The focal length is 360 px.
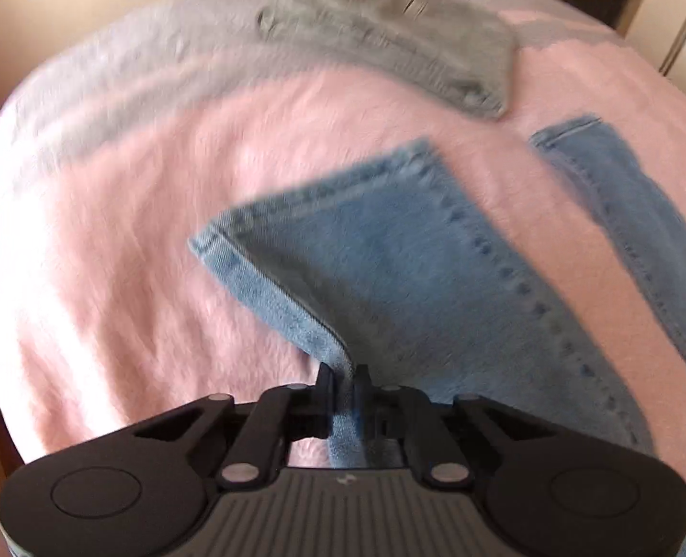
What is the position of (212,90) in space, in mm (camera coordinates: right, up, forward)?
(-106, 153, 246)

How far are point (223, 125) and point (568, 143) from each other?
1.013ft

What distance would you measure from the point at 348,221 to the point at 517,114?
0.23 meters

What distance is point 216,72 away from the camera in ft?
0.84

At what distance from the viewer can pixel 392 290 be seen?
17.9 centimetres

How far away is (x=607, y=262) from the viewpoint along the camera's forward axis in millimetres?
220

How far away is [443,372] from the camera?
16.5 cm

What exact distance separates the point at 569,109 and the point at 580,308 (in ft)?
0.89

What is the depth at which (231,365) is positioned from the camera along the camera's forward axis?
0.555 ft

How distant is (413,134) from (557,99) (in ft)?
0.80

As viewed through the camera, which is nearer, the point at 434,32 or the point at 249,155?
the point at 249,155

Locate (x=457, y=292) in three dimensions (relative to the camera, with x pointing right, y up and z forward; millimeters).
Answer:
(61, -7, 181)

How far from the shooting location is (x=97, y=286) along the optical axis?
0.17 meters

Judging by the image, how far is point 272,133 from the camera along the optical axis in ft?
0.75

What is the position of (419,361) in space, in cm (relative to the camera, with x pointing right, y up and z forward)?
(3.7, -4.0, 16.6)

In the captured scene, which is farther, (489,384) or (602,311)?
(602,311)

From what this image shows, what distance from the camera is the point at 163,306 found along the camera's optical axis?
7.04 inches

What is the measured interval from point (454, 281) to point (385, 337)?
4.9 centimetres

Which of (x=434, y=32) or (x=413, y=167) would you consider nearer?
(x=413, y=167)

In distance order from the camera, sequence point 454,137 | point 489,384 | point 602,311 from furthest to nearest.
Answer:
point 454,137 > point 602,311 > point 489,384

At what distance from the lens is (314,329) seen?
15.5cm

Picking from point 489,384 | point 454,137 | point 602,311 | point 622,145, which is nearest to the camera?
point 489,384

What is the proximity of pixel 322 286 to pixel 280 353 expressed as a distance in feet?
0.13
